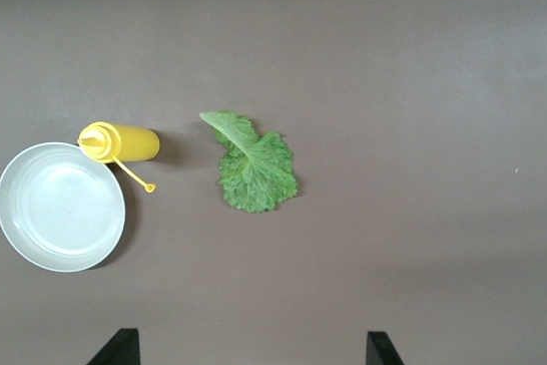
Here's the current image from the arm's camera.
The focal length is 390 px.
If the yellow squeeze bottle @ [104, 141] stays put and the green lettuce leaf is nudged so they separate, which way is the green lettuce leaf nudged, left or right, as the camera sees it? right
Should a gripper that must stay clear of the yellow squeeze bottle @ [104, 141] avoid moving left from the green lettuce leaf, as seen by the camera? yes
